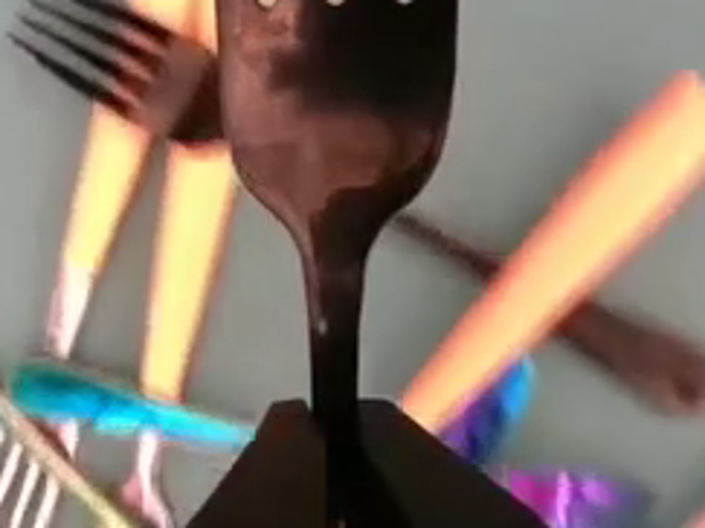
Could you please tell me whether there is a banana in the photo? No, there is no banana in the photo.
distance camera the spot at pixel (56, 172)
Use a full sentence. The camera depth at the spot at pixel (56, 172) is 245 millimeters.
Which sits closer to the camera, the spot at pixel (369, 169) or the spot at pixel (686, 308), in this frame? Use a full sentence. Comparing how far the spot at pixel (369, 169) and the spot at pixel (686, 308) are from the camera, the nearer is the spot at pixel (369, 169).
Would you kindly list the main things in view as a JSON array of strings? ["dark forks", "tan handles", "blue utensil handle", "shiny purple item", "silver tines", "black gripper fingers", "grey surface"]
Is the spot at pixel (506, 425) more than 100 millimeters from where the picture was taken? yes
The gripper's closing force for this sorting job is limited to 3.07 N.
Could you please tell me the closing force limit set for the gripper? The gripper's closing force limit is 3.07 N.
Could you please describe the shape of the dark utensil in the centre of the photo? It has a broad, rounded head that tapers down into a narrow neck.
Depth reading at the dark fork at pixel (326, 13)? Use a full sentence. The range from the camera to the dark fork at pixel (326, 13) is 103 millimeters.
